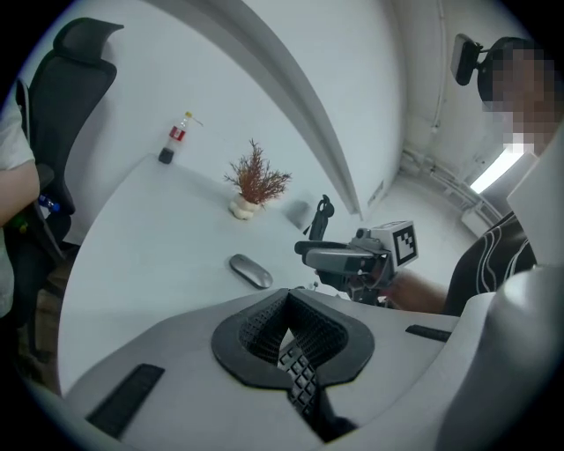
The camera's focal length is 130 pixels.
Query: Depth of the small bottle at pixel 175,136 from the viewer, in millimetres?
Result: 391 mm.
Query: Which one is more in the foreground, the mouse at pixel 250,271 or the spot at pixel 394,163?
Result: The mouse at pixel 250,271.
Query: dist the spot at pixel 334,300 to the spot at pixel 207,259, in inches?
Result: 9.5 in.
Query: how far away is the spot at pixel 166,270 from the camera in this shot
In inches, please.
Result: 6.2 in.
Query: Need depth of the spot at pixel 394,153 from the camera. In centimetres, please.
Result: 166.8 cm.
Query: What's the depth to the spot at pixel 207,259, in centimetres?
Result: 23.7 cm.
